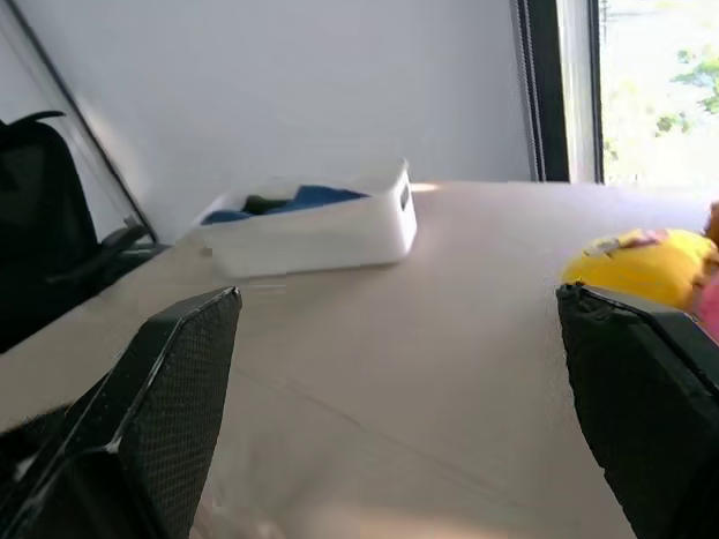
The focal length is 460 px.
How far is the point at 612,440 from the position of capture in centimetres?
7.8

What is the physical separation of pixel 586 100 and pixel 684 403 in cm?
82.0

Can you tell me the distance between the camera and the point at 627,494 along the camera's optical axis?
0.075 m

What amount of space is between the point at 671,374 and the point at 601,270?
26.3 cm

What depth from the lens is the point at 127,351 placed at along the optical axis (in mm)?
69

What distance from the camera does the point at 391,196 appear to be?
445 mm

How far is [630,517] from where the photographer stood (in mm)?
74

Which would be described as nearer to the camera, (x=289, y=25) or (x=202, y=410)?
(x=202, y=410)

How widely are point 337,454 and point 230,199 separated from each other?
396 mm

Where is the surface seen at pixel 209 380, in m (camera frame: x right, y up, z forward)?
(-0.026, -0.020, 0.081)

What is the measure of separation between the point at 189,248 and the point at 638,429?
75.0 cm

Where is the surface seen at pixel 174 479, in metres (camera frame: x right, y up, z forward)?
(-0.027, -0.030, 0.066)

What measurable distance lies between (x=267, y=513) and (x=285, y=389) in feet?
0.348

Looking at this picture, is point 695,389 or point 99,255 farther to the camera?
point 99,255

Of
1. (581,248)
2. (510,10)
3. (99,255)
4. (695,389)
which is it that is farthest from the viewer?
(99,255)

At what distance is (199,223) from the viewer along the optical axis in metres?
0.555

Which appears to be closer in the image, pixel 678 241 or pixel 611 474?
pixel 611 474

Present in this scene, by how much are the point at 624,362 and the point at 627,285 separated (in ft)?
0.813

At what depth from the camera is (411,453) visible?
0.288m

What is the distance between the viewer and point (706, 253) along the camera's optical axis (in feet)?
0.901

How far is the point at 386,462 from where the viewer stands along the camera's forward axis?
0.946 ft

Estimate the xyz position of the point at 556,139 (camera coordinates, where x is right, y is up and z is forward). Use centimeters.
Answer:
(28.7, 18.9, 66.7)

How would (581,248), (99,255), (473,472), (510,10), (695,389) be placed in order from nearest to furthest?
1. (695,389)
2. (473,472)
3. (581,248)
4. (510,10)
5. (99,255)
